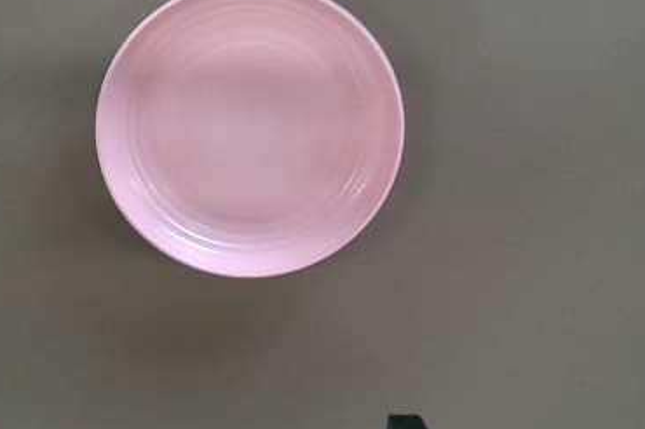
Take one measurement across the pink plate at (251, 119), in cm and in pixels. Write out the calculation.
Real span ≈ 19.6 cm
Edge pixels: (96, 128), (403, 128)
Span in pixels = 403 - 96 = 307 px
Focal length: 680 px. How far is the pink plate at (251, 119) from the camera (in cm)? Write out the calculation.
Distance = focal length · real span / span in pixels = 680 · 19.6 / 307 = 43.4 cm
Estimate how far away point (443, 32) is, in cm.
43.7
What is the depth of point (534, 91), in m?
0.45
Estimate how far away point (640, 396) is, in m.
0.52
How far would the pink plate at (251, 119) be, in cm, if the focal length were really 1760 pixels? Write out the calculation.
Distance = focal length · real span / span in pixels = 1760 · 19.6 / 307 = 112.4 cm
